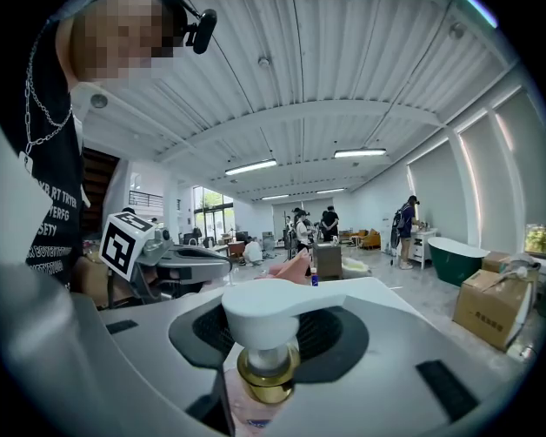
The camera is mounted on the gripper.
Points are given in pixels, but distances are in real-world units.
If I drew a straight line from the spot at <233, 119> to the spot at <254, 266>, how long would it be?
=> Around 3.85 m.
ok so the spot at <192, 217> and the spot at <254, 266>, which one is further away from the camera in this shot
=> The spot at <192, 217>.
Is the separation between the spot at <289, 172> and the camera under 8.3 m?
=> Yes.
Can you tell how far the spot at <315, 157> is from the camera?
=> Around 3.18 m.
The spot at <233, 119> vs the spot at <260, 171>: is the first one nearer the camera?
=> Yes.
please estimate depth for the spot at <186, 121>
=> Around 1.48 m.
